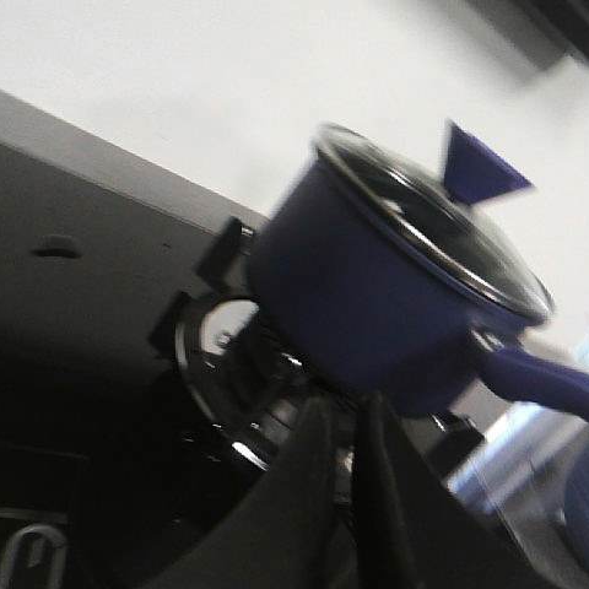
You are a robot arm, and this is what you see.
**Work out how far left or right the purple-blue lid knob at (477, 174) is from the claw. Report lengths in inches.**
Probably 2.9 inches right.

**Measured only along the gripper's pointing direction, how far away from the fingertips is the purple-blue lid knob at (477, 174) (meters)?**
Around 0.225 meters forward.

